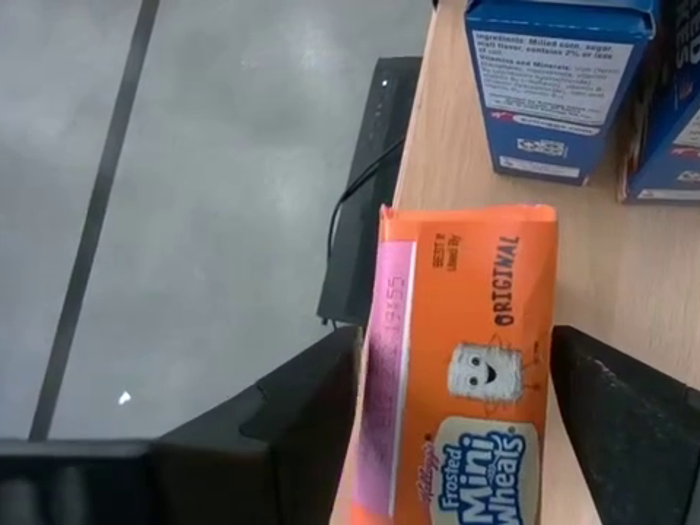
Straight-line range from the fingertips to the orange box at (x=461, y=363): 0.02 metres.
